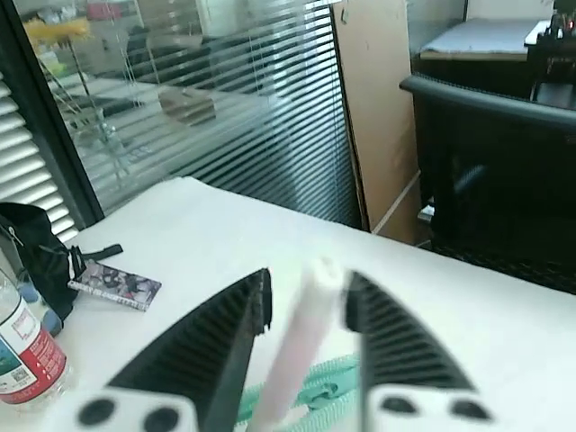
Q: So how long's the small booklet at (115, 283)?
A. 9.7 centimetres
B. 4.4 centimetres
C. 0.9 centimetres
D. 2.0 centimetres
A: A.
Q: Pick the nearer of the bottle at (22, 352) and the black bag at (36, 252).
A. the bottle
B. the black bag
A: A.
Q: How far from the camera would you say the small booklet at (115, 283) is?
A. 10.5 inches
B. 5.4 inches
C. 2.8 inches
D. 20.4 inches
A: D.
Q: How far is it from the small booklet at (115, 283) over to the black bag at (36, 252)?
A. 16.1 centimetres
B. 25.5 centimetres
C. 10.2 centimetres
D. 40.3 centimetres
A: C.
